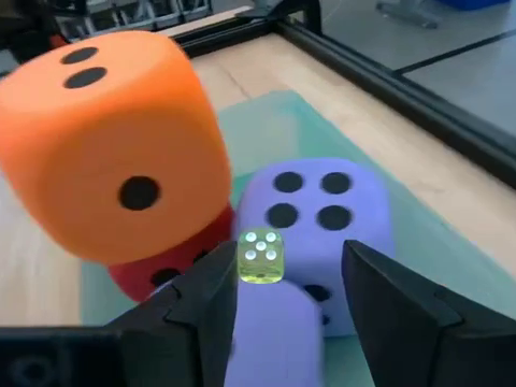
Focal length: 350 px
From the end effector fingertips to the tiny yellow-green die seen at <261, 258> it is 9 mm.
